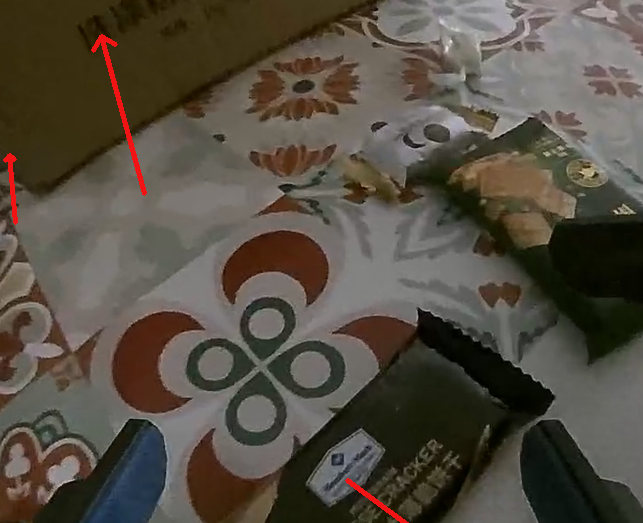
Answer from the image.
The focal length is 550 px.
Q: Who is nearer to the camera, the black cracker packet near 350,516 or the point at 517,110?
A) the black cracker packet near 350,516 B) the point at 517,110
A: A
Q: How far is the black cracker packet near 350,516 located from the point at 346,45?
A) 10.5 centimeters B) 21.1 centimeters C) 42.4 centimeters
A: B
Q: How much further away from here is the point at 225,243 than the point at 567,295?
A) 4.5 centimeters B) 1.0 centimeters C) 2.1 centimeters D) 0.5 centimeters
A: A
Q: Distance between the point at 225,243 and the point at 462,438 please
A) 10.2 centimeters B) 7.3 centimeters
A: A
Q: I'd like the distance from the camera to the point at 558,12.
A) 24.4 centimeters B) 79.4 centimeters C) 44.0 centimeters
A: A
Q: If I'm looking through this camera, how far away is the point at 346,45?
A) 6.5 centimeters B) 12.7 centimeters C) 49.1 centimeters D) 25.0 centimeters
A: D
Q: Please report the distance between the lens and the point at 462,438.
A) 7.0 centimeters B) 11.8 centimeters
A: B
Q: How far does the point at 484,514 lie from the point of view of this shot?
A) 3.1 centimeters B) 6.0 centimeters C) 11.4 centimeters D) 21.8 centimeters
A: C
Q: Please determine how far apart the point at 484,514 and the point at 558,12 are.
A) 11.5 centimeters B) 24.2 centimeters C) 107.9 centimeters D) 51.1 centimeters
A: B
